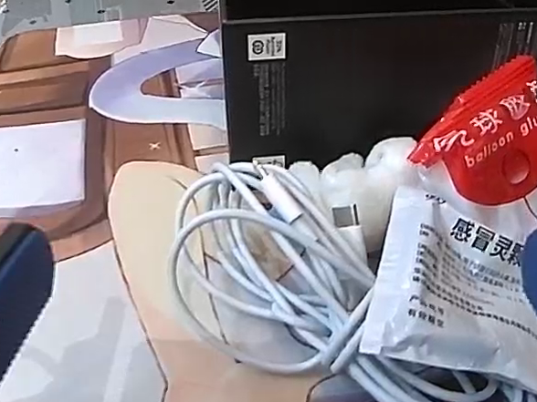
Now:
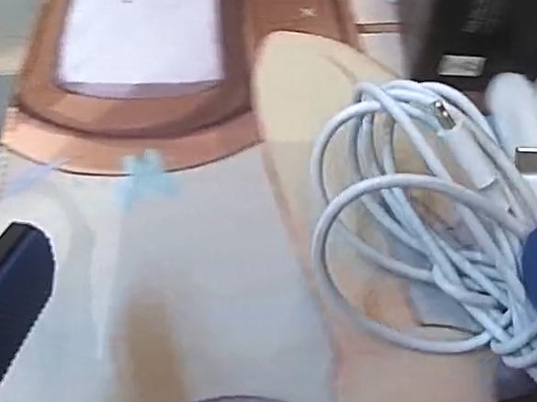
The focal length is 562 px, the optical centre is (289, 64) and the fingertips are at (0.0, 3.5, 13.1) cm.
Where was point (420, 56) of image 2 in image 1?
[232, 161]
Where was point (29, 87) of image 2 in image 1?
out of view
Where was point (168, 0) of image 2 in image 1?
[48, 146]
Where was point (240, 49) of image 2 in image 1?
[100, 177]
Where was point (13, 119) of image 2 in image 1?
out of view
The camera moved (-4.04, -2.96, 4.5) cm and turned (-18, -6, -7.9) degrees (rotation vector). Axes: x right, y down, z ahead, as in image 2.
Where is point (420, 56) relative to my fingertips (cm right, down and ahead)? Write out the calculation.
Match in image 1: (232, 161)
Lens distortion: small
With the camera's turn undone = (232, 161) rotated by (18, 6, 7.9) degrees = (291, -21)
Disparity in x = 291 - 420 = -129 px
Pixels from centre = 291 - 289 = 2 px
Depth = (focal length * move right - pixels from centre * move ahead) / disparity = (562 * (-4.04) - 2 * 4.5) / (-129) = (-2270.48 - 9) / (-129) = -2279.48 / (-129) = 17.7 cm
Right of the camera = (x - centre x) * depth / focal length = (420 - 289) * 17.7 / 562 = 4.1 cm
Down from the camera = (y - centre y) * depth / focal length = (56 - 64) * 17.7 / 562 = -0.3 cm
Offset = (right, down, depth) - fingertips = (4.1, -0.3, 17.7) - (0.0, 3.5, 13.1) = (4.1, -3.8, 4.6) cm
Would the fingertips close on that exact spot? no
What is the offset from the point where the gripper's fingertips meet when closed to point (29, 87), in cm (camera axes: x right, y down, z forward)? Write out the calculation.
Match in image 1: out of view, so can't triangulate
Depth by eye ≈ 17.4 cm
Right of the camera ≈ -8.7 cm
Down from the camera ≈ 0.8 cm
Offset = (right, down, depth) - fingertips = (-8.7, 0.8, 17.4) - (0.0, 3.5, 13.1) = (-8.7, -2.7, 4.3) cm
Would the fingertips close on that exact spot? no
